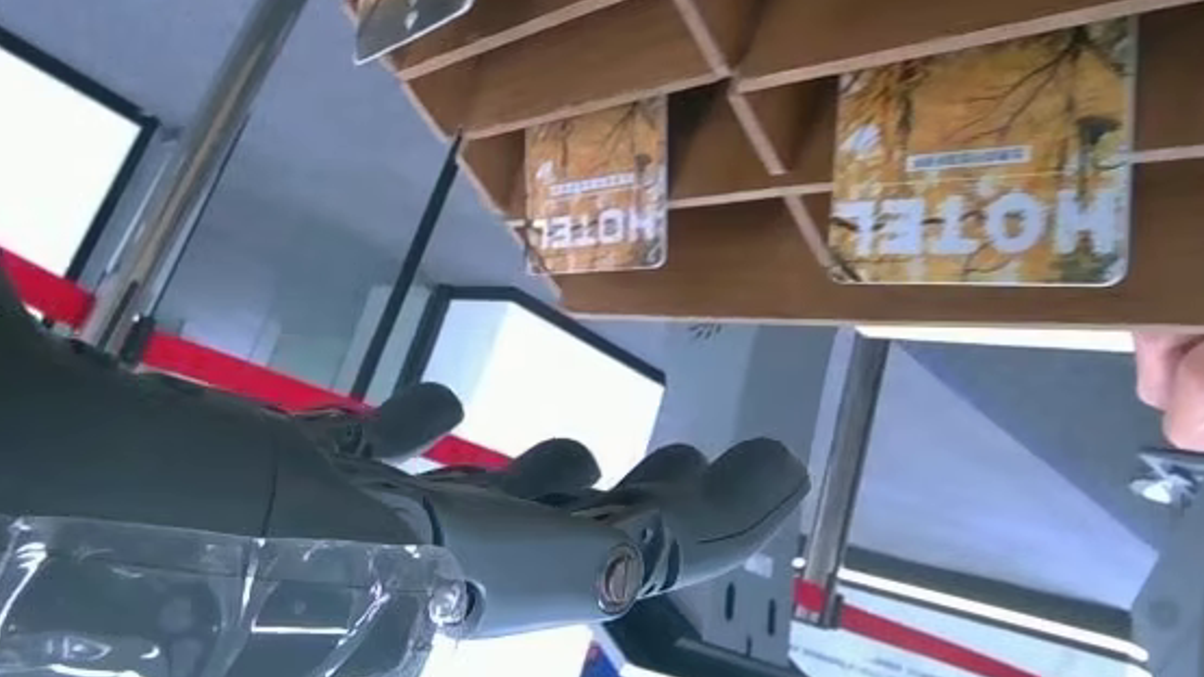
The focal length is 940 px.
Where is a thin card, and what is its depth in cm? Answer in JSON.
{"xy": [983, 133], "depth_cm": 16.4}
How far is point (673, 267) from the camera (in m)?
0.25
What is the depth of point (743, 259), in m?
0.23
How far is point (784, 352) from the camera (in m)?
1.60
